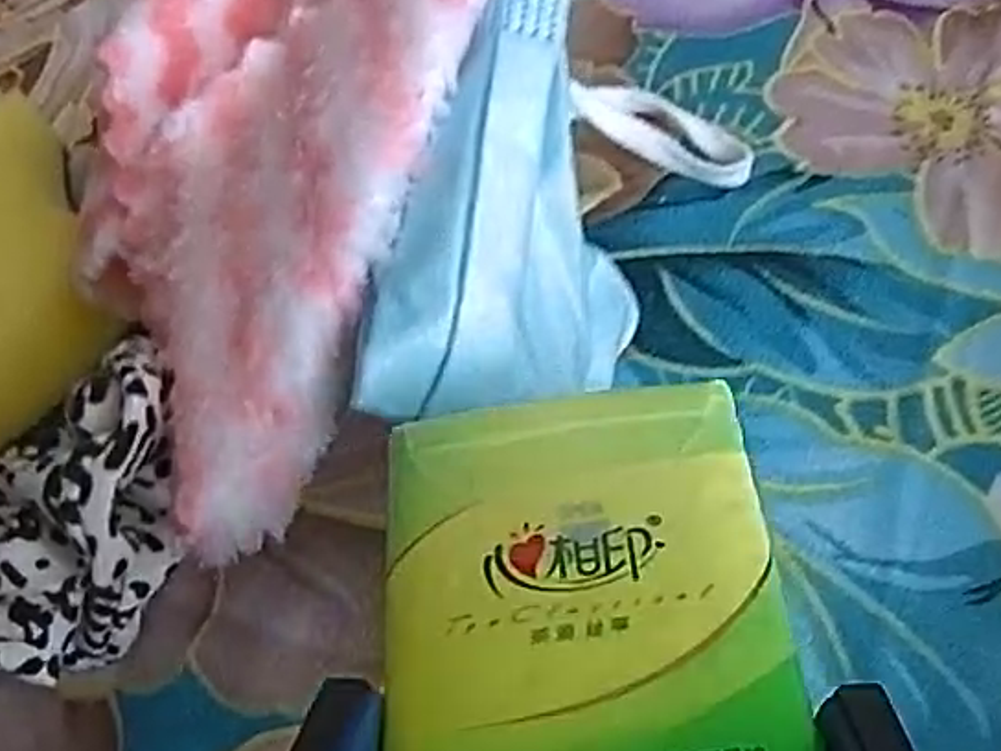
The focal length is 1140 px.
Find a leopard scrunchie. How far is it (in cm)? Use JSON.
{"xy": [56, 512], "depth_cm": 15.5}
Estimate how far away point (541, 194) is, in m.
0.176
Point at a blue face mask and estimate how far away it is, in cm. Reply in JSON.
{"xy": [497, 254], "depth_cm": 16.7}
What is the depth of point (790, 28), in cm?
27.5
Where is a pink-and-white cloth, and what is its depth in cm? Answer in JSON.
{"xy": [276, 218], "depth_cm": 17.5}
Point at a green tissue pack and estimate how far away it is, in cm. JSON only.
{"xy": [598, 604], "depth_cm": 12.2}
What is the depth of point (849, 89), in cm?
25.6
